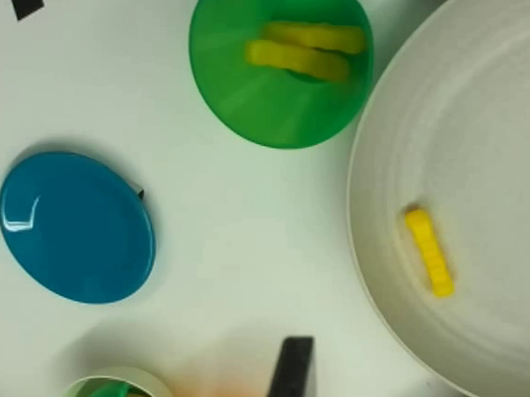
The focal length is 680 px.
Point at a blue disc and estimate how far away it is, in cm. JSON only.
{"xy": [73, 218], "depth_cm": 40.2}
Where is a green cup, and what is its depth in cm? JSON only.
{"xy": [284, 109], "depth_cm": 29.9}
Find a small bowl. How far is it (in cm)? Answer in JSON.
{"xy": [123, 374], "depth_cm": 42.4}
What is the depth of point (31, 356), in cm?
46.2
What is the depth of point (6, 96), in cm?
38.6
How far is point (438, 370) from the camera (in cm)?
38.6
